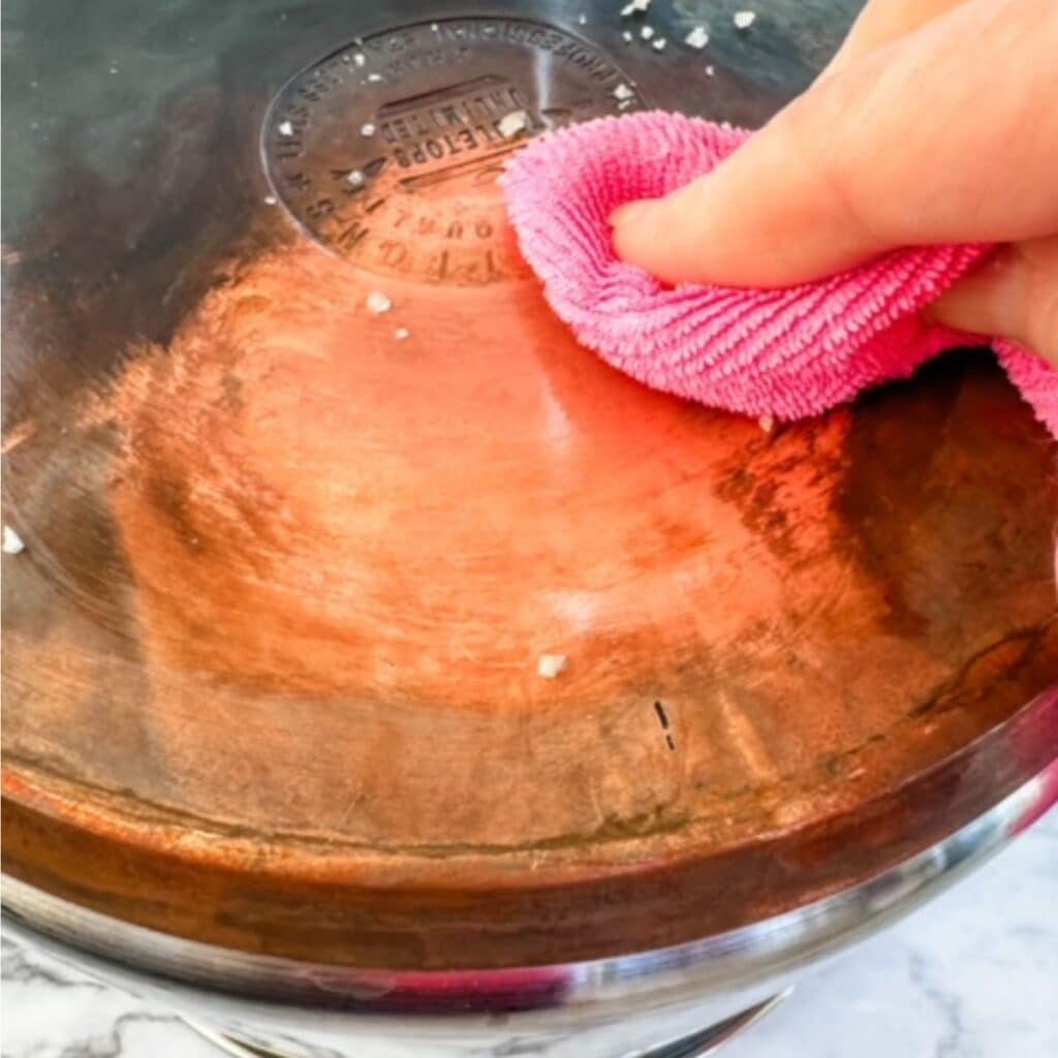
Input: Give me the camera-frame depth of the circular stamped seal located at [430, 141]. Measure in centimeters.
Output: Roughly 36.3 centimeters from the viewpoint.
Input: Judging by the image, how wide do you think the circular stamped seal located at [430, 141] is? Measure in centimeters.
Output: I'd estimate 5.7 centimeters.
